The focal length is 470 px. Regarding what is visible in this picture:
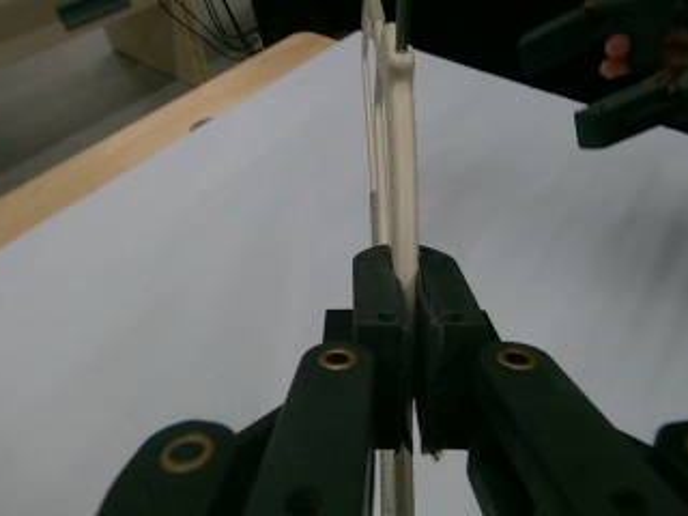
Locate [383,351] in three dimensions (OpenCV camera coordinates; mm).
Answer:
(7, 16, 79)

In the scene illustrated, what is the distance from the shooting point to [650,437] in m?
0.27

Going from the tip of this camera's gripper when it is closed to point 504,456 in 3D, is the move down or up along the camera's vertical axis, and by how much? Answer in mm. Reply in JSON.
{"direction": "down", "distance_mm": 22}

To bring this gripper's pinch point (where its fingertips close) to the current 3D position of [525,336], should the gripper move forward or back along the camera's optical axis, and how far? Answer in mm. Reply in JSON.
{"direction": "forward", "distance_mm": 201}

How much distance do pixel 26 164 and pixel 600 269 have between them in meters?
1.64

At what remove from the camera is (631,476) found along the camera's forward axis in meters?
0.05

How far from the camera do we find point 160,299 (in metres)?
0.35

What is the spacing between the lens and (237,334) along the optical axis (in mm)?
327

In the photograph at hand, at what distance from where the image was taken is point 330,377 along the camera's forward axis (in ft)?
0.22

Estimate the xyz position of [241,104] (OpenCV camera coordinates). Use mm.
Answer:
(-112, -170, 517)

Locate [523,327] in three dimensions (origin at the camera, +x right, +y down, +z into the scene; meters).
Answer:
(0.124, 0.048, 0.319)

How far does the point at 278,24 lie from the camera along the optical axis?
1427mm

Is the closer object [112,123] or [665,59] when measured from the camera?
[665,59]

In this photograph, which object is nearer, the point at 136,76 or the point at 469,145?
the point at 469,145

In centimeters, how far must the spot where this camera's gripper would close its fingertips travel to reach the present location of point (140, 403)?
24.6

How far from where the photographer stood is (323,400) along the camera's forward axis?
0.06m

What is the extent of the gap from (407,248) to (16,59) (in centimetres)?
152.2

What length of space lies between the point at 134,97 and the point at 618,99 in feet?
5.81

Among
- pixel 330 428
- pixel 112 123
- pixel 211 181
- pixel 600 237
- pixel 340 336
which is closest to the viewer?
pixel 330 428

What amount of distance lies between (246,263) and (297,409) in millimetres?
315

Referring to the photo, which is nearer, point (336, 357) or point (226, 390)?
point (336, 357)

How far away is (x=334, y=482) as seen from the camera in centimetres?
5.0

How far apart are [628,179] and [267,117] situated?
35.7 cm

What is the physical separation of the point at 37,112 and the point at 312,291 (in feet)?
5.71

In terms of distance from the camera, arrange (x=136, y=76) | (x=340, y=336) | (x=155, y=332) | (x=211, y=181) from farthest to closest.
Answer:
1. (x=136, y=76)
2. (x=211, y=181)
3. (x=155, y=332)
4. (x=340, y=336)

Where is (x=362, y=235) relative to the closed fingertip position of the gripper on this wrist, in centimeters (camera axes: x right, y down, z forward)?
(0.3, -2.6, 26.9)

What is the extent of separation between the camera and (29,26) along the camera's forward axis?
1.22 metres
